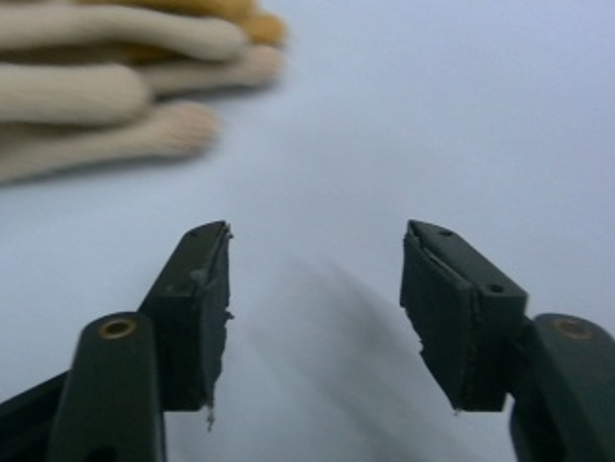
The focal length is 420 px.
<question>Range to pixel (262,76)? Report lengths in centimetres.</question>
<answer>16.4 centimetres</answer>
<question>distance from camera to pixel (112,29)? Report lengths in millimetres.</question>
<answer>133 millimetres</answer>
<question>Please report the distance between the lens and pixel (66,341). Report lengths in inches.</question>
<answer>4.5 inches</answer>
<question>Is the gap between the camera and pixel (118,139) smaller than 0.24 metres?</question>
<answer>yes</answer>
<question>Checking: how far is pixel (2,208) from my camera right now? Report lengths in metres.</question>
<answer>0.135 metres</answer>
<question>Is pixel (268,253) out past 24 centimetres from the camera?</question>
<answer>no</answer>
